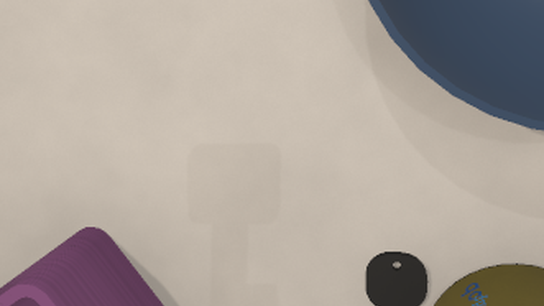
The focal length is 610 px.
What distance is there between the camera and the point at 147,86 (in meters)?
0.260

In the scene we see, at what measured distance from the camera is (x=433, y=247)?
0.260m

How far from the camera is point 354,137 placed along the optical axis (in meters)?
0.252

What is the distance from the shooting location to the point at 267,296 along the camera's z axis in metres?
0.278

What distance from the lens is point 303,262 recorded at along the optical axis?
271mm

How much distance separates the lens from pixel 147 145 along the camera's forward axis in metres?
0.268

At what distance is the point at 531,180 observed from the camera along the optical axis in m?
0.246

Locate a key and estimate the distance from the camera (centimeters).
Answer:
[395,296], 26.4 centimeters

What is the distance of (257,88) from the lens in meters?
0.253
